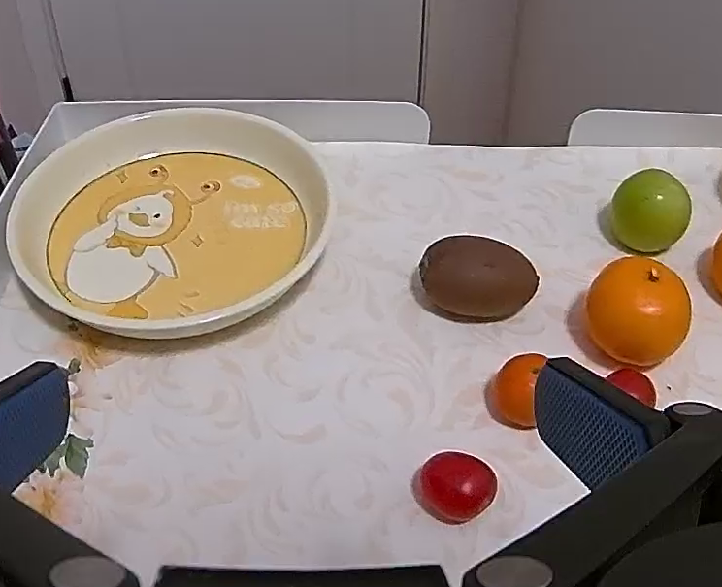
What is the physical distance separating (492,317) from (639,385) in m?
0.09

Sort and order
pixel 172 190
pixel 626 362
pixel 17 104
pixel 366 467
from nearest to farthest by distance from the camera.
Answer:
pixel 366 467, pixel 626 362, pixel 172 190, pixel 17 104

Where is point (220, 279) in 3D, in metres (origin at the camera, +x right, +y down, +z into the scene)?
(-0.080, -0.007, 0.411)

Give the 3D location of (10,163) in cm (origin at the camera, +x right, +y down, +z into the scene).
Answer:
(-34.1, -12.1, 63.9)

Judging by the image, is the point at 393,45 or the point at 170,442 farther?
the point at 393,45

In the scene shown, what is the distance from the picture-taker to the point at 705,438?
91 mm

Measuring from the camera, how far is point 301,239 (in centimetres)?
43.7

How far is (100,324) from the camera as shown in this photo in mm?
348

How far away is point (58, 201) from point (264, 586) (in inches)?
16.85

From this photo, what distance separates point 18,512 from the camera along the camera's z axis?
7.1cm

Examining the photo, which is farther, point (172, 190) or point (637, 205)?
point (172, 190)

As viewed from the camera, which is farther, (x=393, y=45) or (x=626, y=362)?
(x=393, y=45)

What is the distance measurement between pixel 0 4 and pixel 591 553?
143.6cm

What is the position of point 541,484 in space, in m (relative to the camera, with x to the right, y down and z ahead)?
(0.087, 0.093, 0.334)

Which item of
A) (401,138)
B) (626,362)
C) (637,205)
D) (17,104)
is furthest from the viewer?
(17,104)

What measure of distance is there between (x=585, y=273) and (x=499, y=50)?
1072 millimetres

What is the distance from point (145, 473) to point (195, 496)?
28 mm

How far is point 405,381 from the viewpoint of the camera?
1.231 feet

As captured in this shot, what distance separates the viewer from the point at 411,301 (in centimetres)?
41.3

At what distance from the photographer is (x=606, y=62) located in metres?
0.88

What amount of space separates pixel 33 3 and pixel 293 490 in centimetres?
130.2

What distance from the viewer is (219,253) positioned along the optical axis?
0.43 m

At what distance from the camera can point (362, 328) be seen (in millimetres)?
399
